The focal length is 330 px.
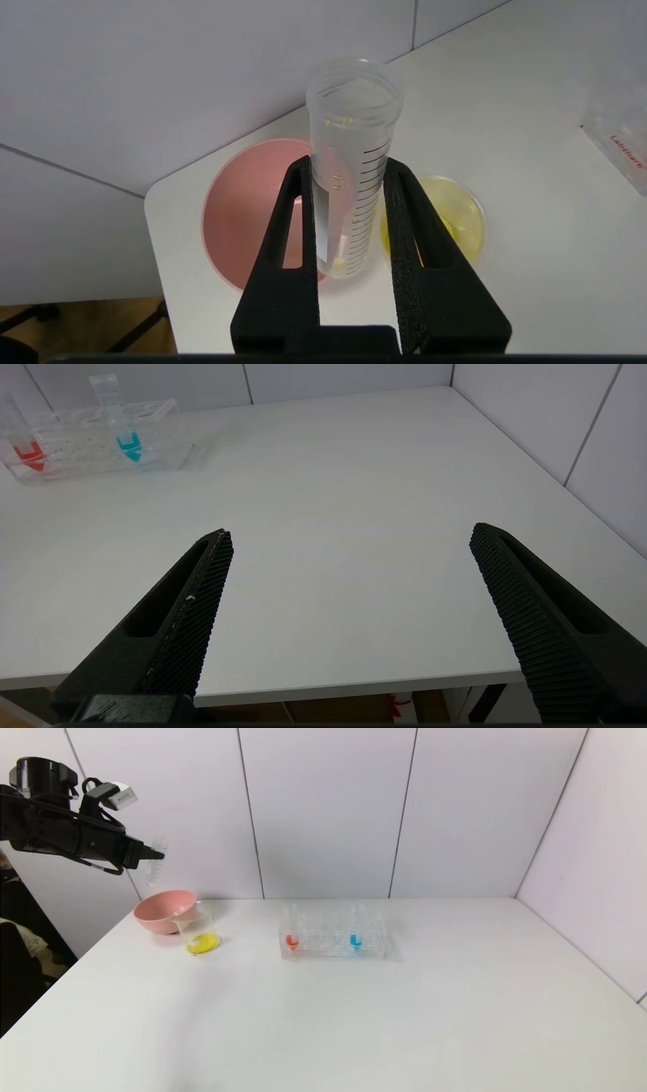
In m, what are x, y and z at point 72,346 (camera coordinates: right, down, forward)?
(-0.901, 0.606, 1.172)

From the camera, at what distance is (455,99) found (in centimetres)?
38.2

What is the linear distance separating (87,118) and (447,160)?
1.178 ft

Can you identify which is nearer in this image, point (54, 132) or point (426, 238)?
point (426, 238)

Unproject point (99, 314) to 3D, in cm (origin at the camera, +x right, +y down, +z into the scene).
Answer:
(-81.4, 49.7, 119.2)

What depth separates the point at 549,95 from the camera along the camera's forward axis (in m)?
0.361

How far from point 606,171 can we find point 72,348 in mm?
1584

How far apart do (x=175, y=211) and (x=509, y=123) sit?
409 millimetres

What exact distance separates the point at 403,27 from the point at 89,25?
300 mm

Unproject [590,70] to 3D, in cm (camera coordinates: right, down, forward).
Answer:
(30.1, -12.2, 36.0)

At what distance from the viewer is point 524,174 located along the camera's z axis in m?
0.342

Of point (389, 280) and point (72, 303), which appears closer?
point (389, 280)

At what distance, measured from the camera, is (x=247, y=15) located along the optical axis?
0.880 feet

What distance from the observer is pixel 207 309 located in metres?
0.367

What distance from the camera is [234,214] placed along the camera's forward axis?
345mm

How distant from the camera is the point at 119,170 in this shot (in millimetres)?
370

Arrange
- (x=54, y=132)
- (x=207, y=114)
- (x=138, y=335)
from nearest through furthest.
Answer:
(x=54, y=132)
(x=207, y=114)
(x=138, y=335)

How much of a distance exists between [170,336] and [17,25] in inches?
44.71

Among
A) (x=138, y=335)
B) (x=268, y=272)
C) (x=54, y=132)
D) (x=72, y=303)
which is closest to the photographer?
(x=268, y=272)

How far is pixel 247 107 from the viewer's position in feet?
1.223

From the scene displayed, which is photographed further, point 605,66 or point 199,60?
point 605,66

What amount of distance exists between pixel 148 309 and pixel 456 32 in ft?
4.149

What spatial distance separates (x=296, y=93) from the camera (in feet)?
1.284
